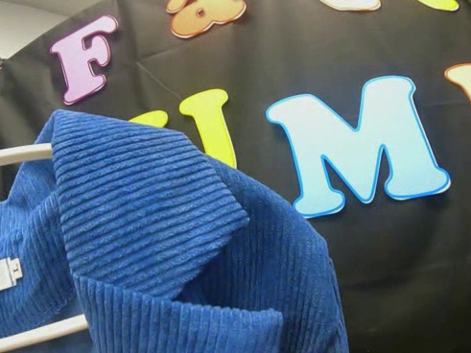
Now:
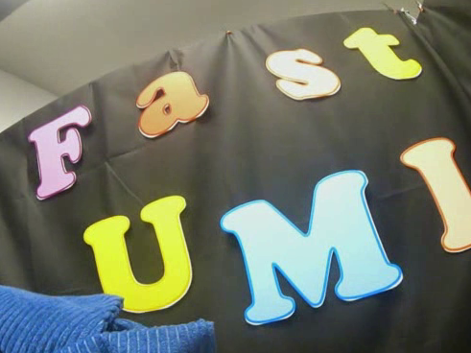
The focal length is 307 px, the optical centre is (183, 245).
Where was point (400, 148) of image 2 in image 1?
[444, 65]
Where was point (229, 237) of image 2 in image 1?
[276, 128]
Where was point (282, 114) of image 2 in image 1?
[323, 22]
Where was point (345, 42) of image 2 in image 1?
out of view
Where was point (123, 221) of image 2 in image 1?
[160, 115]
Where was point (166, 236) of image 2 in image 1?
[207, 128]
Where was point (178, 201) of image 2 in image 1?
[220, 94]
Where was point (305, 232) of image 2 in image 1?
[354, 127]
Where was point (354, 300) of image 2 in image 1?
[403, 200]
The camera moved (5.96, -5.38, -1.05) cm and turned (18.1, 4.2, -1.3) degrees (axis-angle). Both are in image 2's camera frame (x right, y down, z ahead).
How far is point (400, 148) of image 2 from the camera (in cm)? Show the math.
In image 1: (444, 65)
Lens distortion: too large to triangulate
Depth by eye ≈ 58.3 cm
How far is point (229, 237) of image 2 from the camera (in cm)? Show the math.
In image 1: (276, 128)
Lens distortion: too large to triangulate
Depth by eye ≈ 71.2 cm
